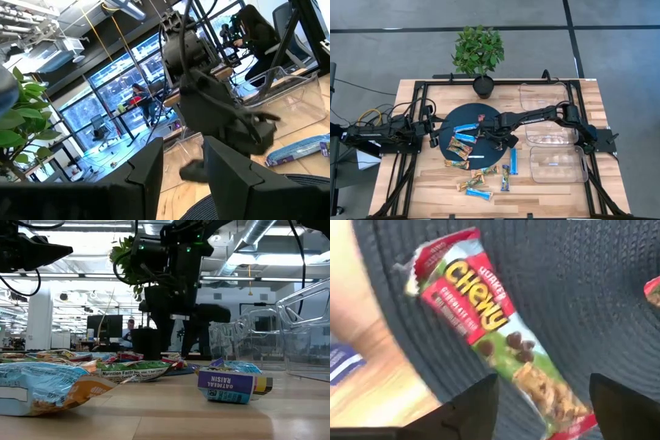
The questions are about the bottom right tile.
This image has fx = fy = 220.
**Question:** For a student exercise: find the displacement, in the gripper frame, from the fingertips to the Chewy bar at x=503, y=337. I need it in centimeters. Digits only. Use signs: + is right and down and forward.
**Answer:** -2.0, -2.3, 0.0

